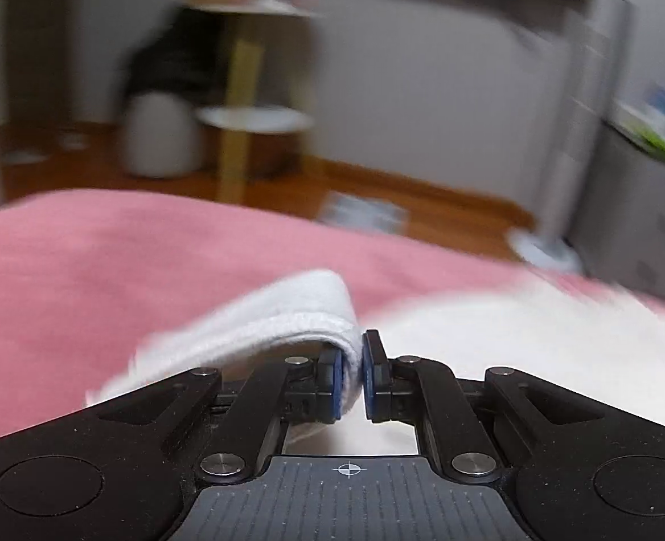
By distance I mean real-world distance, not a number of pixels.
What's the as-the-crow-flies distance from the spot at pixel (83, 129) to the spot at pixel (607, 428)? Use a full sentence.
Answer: The vector from the spot at pixel (83, 129) to the spot at pixel (607, 428) has a length of 2571mm.
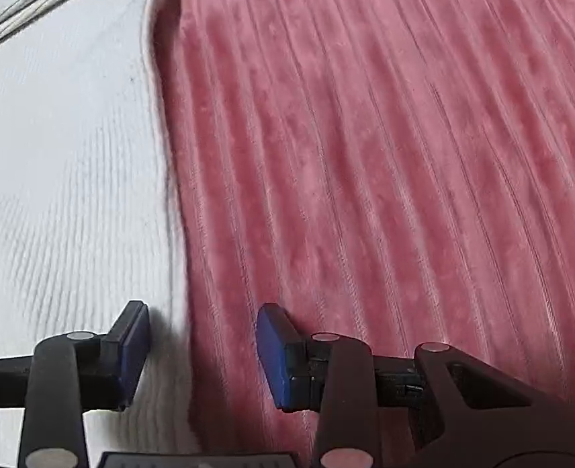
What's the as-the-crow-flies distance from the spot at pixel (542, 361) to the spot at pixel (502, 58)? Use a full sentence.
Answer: The vector from the spot at pixel (542, 361) to the spot at pixel (502, 58) has a length of 105mm.
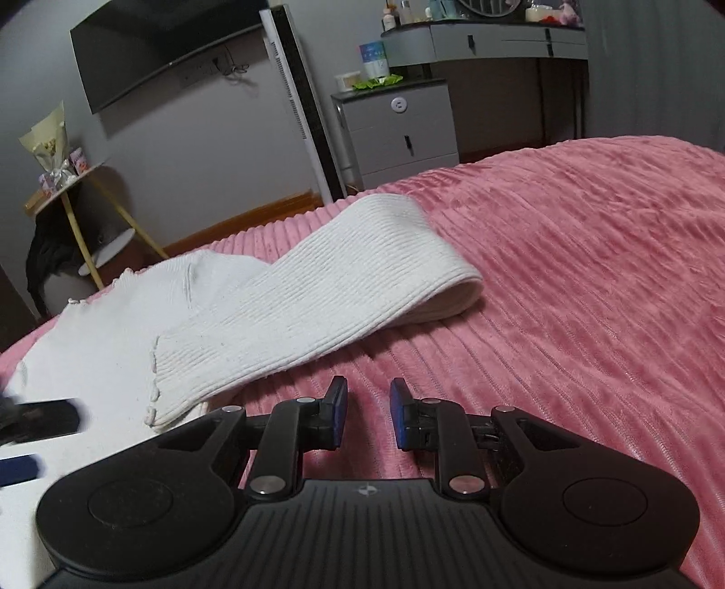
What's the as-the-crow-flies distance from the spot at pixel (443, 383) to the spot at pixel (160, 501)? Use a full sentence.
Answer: The vector from the spot at pixel (443, 383) to the spot at pixel (160, 501) has a length of 132mm.
